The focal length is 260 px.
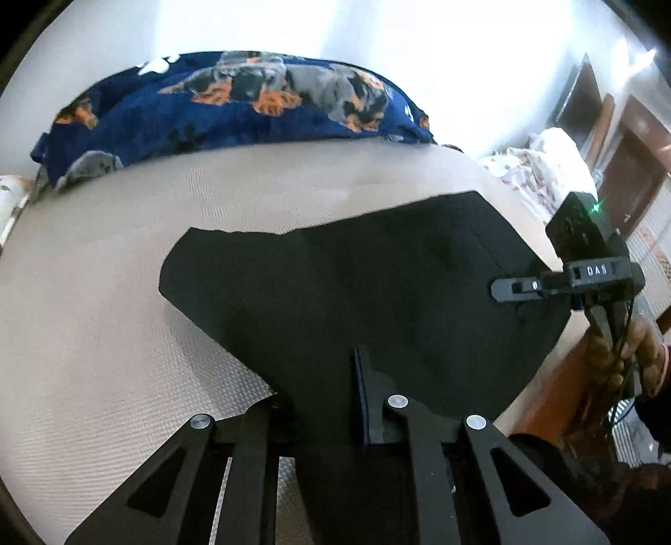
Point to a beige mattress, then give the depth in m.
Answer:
[126, 294], 0.165 m

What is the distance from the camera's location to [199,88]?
10.70 inches

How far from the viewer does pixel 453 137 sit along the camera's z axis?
0.768m

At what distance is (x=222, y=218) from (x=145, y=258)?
0.092 meters

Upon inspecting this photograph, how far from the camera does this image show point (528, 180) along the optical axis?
0.820 m

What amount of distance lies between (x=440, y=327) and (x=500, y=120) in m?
1.118

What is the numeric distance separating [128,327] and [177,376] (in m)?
0.062

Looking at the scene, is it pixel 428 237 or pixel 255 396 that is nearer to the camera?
pixel 255 396

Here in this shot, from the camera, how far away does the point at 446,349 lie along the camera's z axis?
177 mm

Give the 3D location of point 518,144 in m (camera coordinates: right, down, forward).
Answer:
(0.933, -0.708, 0.928)

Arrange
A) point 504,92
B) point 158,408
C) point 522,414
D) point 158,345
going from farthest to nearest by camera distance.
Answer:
1. point 504,92
2. point 522,414
3. point 158,345
4. point 158,408

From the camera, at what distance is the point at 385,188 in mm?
367

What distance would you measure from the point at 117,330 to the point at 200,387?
0.088 metres

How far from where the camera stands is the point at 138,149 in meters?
0.262

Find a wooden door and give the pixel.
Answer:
(629, 176)

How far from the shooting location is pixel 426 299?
0.638ft

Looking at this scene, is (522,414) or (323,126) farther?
(323,126)

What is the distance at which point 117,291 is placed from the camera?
16.3 cm

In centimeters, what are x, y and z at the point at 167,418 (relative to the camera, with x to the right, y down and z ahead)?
(-11.0, 8.8, 12.4)
